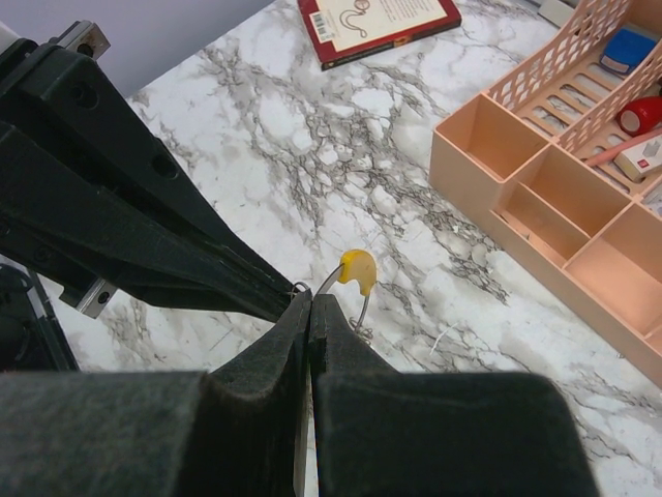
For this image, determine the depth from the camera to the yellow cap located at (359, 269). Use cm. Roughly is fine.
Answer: It's roughly 22 cm from the lens.
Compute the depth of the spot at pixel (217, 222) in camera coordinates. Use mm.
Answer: It's roughly 157 mm from the lens.
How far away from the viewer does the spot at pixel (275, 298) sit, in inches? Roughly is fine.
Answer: Depth: 7 in.
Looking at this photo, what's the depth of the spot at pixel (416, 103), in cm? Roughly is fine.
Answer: Maybe 50 cm.
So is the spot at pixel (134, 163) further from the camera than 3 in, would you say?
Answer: yes
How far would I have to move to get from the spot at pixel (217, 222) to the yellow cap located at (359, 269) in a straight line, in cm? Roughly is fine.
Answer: I get 9 cm.
